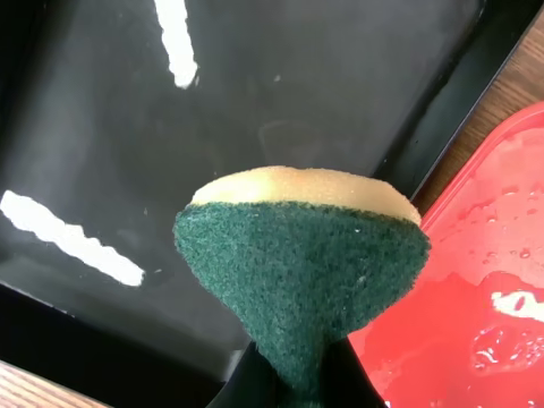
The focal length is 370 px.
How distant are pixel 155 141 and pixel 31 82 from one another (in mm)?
61

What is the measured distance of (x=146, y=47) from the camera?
0.173 m

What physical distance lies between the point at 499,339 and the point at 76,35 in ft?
0.907

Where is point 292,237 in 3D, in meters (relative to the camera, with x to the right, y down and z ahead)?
(0.004, 0.006, 0.068)

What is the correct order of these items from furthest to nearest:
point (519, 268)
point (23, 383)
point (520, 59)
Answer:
1. point (23, 383)
2. point (519, 268)
3. point (520, 59)

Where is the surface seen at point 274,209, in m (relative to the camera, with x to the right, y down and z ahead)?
(0.001, 0.001, 0.068)

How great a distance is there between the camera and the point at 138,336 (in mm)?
217

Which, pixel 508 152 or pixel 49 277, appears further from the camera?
pixel 49 277

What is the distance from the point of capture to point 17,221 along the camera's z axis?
200mm

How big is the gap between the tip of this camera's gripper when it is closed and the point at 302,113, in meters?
0.114

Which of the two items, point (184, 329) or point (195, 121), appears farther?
point (184, 329)

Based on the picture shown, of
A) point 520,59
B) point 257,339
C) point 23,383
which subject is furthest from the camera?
point 23,383

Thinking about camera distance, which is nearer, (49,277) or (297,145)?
(297,145)

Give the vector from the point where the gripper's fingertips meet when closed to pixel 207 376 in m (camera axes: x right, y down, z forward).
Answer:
(-0.045, 0.069, 0.128)

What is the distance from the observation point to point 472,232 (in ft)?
0.624

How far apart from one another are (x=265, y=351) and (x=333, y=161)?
4.92 inches

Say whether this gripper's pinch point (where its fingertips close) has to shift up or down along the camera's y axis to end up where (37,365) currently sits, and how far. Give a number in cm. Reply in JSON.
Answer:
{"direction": "down", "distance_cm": 4.4}

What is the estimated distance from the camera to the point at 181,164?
0.188 meters

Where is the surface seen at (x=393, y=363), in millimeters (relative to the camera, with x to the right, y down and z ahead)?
(74, 96, 216)

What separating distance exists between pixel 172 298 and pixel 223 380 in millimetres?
61

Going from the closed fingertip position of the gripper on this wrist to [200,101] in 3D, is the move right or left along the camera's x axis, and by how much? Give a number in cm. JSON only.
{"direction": "left", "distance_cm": 4.1}

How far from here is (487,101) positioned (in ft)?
0.566

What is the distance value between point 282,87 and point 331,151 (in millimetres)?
38

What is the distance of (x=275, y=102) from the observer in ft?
0.580

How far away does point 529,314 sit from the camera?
20.3cm

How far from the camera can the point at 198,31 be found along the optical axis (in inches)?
6.69
